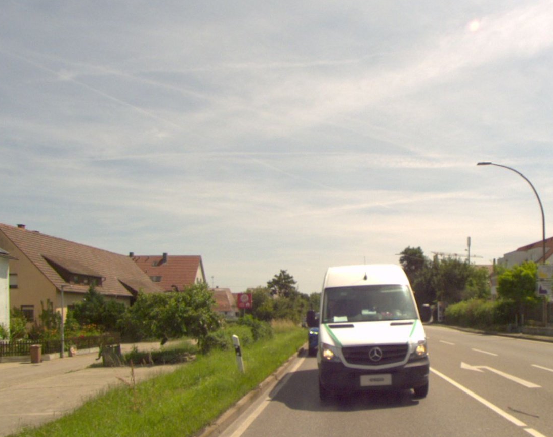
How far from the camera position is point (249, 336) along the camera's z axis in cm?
2483

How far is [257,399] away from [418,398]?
2979 mm

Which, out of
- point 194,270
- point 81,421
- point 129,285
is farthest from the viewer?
point 194,270

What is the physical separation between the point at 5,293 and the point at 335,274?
34.2m

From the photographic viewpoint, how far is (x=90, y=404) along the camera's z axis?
34.5ft

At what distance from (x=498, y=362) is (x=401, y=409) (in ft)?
23.9

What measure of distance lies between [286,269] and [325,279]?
5807 cm

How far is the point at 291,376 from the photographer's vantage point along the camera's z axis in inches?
471

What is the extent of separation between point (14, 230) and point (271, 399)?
4329 cm

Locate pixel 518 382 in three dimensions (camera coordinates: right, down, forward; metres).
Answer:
(5.44, 3.56, 9.14)

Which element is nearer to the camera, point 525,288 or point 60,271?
point 525,288

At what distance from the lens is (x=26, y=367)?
23.5m

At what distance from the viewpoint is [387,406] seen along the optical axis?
743cm

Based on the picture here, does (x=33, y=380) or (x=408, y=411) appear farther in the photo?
(x=33, y=380)

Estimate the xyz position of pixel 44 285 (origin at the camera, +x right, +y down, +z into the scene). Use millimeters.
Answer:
(-19392, 6048, 42653)

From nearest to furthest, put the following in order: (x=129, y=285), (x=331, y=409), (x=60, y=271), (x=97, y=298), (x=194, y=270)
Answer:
(x=331, y=409) < (x=97, y=298) < (x=60, y=271) < (x=129, y=285) < (x=194, y=270)

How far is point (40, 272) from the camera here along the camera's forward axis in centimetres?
4288

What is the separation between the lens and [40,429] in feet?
30.5

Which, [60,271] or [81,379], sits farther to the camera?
[60,271]

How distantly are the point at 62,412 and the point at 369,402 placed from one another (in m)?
7.48

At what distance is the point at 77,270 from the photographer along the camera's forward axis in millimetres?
45987

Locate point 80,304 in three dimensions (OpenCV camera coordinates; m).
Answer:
(-16.62, 7.77, 42.40)

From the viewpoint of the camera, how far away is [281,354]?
16.2m
